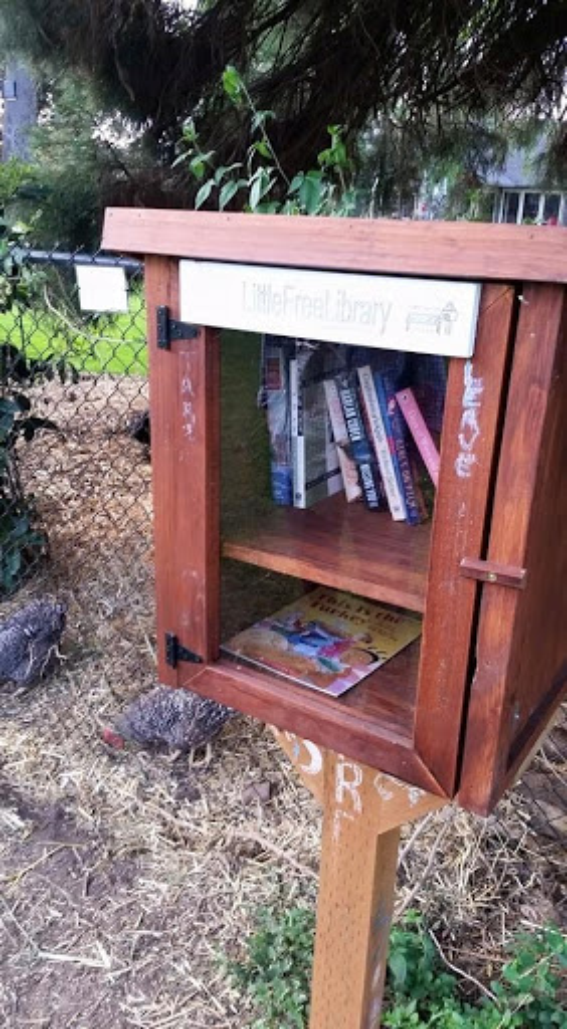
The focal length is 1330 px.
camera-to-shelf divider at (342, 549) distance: 165 centimeters
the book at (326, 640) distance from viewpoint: 175 centimeters
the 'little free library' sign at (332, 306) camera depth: 145 centimeters
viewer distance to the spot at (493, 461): 139 centimeters
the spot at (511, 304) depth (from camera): 134 centimeters
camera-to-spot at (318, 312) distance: 146 centimeters
